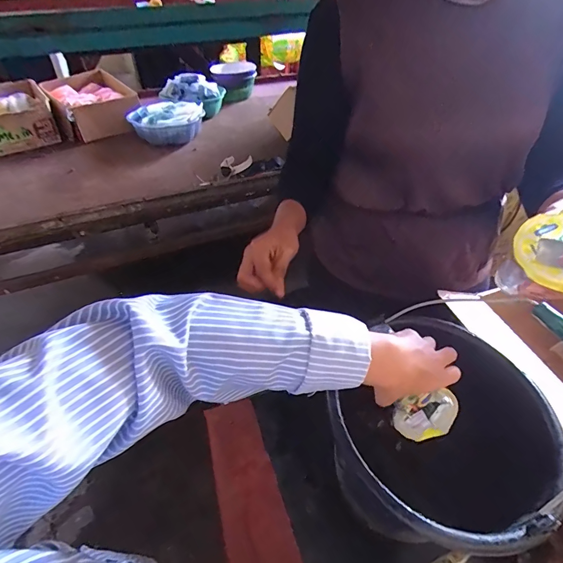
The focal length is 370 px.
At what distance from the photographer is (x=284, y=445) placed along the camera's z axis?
62.5 cm

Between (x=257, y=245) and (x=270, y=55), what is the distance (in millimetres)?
2006

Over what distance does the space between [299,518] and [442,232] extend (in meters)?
0.51

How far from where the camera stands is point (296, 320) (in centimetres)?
30.6

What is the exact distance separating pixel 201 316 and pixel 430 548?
0.48 m

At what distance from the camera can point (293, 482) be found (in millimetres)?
596

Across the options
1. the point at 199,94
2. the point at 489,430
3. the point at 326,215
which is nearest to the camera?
the point at 489,430

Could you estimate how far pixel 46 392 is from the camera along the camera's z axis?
20.7cm

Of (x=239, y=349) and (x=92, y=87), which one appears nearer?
(x=239, y=349)

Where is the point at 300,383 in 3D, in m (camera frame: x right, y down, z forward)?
(0.016, 0.086, 0.310)

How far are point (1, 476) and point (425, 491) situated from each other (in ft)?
1.96

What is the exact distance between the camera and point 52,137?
125.8 centimetres

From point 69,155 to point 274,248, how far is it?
1038mm

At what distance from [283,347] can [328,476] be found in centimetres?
41.1

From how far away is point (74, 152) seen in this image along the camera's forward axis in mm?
1225

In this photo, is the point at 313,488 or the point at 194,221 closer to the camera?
the point at 313,488

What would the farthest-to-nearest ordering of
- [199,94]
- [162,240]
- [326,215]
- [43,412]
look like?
1. [199,94]
2. [162,240]
3. [326,215]
4. [43,412]

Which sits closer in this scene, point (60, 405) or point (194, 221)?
point (60, 405)

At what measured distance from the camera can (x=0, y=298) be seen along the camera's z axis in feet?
3.26

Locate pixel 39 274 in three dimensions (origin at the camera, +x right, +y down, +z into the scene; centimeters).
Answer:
(-65.5, -1.8, 99.6)

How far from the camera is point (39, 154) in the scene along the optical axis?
48.77 inches

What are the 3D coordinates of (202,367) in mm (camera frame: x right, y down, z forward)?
(-60, 66, 280)

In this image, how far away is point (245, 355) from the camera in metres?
0.29
